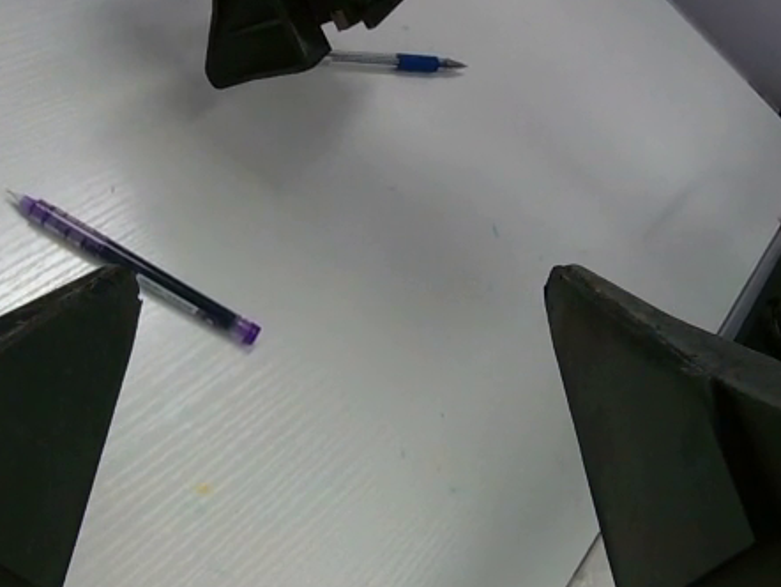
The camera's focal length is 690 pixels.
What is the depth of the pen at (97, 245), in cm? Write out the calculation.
Actual size ≈ 12.1 cm
Edge pixels: (9, 194), (257, 339)
Size in the image = √((257 − 9)² + (339 − 194)²) = 287 px
Depth = focal length × actual size ÷ size in the image = 690 × 12.1 ÷ 287 = 29.1 cm
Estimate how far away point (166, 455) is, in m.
0.266
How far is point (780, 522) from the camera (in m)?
0.067
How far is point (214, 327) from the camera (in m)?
0.299
